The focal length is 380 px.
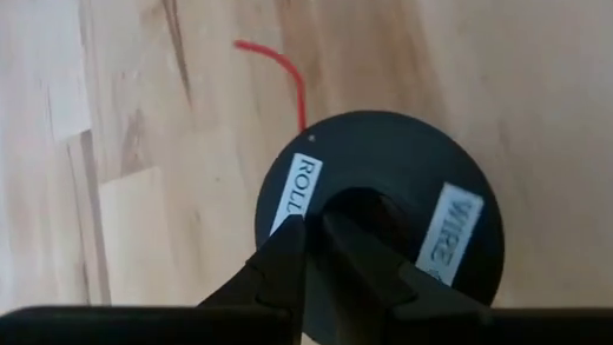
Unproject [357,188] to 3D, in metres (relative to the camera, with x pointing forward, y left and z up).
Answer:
(0.105, -0.014, -0.004)

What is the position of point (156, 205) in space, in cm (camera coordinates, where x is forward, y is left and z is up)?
(17.9, 7.2, -1.6)

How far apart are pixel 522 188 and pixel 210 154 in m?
0.118

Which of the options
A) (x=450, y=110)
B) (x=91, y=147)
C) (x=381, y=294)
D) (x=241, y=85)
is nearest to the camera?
(x=381, y=294)

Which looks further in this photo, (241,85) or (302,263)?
(241,85)

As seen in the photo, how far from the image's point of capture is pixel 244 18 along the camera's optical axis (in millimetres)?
162

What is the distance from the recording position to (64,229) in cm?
20.7

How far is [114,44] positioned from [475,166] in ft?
0.613

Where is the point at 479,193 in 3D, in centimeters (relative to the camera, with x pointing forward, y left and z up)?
(9.8, -4.3, -0.5)

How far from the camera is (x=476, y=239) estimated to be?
97 millimetres

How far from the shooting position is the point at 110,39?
0.648 feet

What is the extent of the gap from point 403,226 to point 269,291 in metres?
0.051

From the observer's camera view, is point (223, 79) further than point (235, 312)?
Yes

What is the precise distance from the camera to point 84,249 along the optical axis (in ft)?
0.654

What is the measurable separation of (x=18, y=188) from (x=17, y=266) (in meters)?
0.048

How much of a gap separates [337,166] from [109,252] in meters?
0.146

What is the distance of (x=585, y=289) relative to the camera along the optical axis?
0.366 feet

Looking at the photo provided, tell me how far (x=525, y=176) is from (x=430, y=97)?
0.037 m

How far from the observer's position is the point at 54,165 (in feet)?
0.700

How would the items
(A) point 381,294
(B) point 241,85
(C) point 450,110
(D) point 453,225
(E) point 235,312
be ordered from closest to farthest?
(E) point 235,312
(A) point 381,294
(D) point 453,225
(C) point 450,110
(B) point 241,85

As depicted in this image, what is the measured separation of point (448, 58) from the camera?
12.8 centimetres

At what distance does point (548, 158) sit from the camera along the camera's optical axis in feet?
0.380

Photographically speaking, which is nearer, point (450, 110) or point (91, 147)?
point (450, 110)
